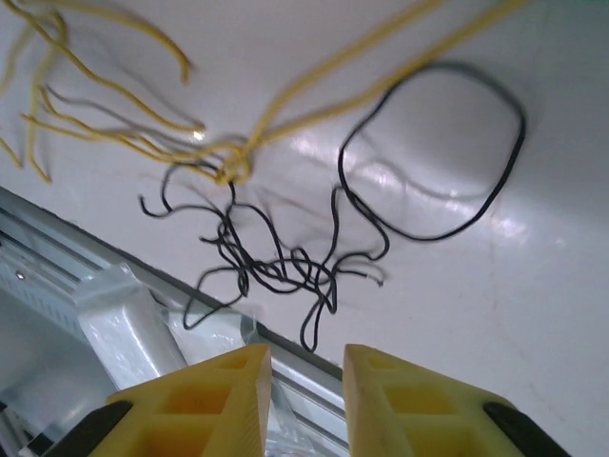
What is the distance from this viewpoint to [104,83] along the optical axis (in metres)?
0.18

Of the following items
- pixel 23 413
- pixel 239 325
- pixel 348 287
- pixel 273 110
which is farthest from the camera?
pixel 23 413

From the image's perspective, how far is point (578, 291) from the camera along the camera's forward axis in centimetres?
12.6

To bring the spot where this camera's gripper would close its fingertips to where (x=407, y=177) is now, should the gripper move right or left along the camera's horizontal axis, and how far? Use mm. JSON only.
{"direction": "right", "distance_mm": 36}

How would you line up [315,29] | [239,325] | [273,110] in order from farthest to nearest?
1. [239,325]
2. [273,110]
3. [315,29]

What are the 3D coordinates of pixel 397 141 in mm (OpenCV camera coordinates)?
(33, -30, 130)

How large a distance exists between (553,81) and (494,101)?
1.5 centimetres

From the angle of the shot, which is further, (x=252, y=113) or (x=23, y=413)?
(x=23, y=413)

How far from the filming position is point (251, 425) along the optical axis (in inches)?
2.61

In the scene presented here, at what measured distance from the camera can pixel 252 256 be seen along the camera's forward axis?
0.19 metres

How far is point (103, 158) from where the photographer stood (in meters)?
0.21

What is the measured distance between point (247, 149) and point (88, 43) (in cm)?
9.4

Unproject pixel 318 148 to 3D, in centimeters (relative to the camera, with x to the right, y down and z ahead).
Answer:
(0.6, -3.1, 14.4)

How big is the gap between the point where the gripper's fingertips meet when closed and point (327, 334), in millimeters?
101

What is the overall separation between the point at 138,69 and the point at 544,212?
0.17m

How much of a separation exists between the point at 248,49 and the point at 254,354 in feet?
0.36

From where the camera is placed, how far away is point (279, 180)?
0.16 m

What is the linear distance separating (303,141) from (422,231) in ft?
0.19

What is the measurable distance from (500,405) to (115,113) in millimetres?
197

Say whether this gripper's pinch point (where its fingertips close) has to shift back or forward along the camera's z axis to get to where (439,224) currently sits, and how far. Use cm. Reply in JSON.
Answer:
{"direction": "forward", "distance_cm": 4.3}

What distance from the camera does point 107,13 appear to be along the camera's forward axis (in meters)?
0.16

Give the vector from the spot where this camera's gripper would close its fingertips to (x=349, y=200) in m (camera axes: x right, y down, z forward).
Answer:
(0.017, -0.045, 0.055)

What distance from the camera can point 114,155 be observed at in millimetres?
201

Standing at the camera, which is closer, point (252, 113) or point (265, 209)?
point (252, 113)

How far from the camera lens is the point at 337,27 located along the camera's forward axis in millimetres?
121

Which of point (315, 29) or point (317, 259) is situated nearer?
point (315, 29)

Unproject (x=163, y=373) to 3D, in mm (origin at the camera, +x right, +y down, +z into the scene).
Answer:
(-93, 97, 249)
